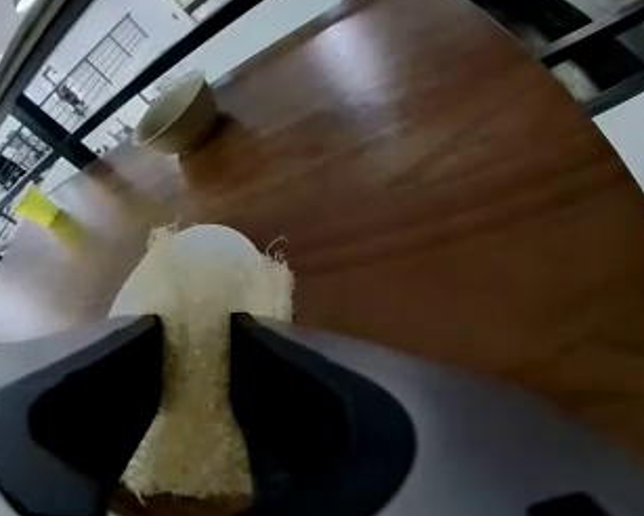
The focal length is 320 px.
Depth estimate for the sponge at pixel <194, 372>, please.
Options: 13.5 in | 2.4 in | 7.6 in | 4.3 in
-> 4.3 in
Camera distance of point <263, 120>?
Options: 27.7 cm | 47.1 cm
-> 27.7 cm
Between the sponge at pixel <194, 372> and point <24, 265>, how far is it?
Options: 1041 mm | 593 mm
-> 593 mm
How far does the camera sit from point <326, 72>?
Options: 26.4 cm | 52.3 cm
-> 26.4 cm
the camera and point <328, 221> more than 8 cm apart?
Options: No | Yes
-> Yes
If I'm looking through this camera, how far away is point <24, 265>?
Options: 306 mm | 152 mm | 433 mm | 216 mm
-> 433 mm
